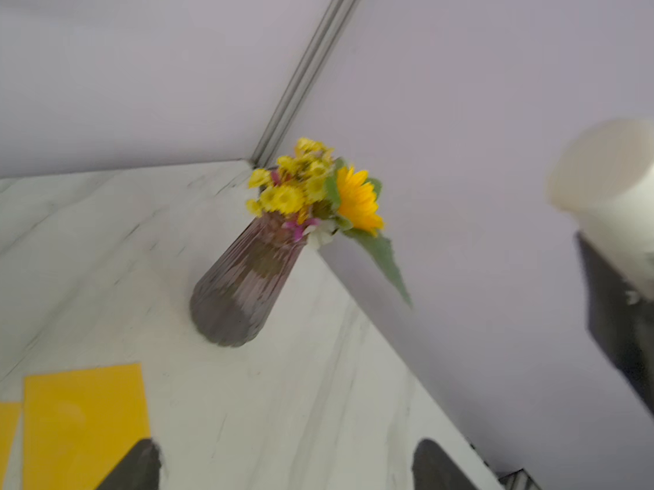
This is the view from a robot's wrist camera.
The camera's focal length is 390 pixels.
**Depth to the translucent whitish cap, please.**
around 0.089 metres

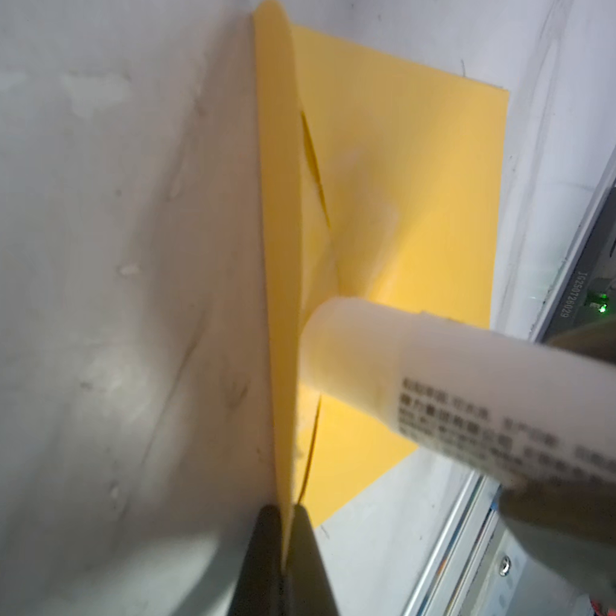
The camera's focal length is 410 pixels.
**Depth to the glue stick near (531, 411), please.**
around 0.064 metres

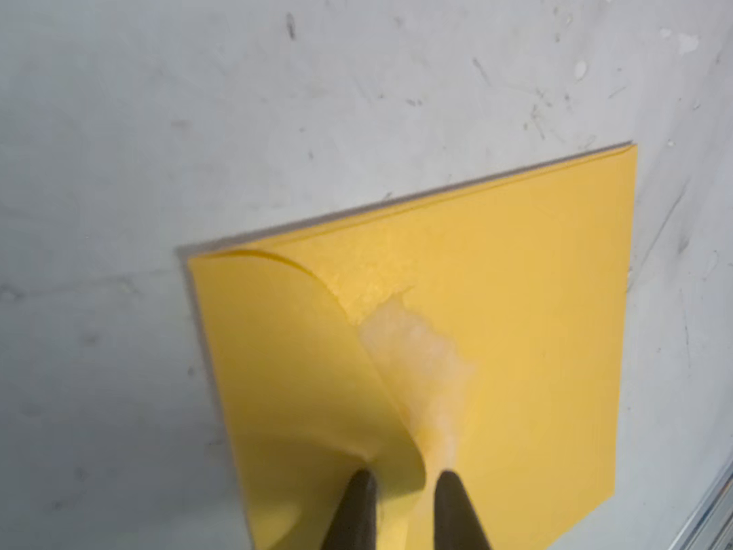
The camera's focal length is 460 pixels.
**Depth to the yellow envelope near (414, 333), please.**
around 0.094 metres

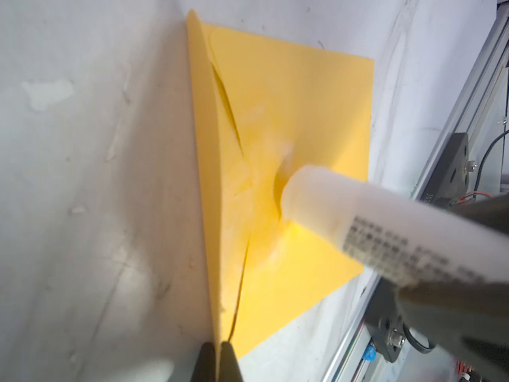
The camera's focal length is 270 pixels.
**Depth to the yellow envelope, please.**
around 0.097 metres

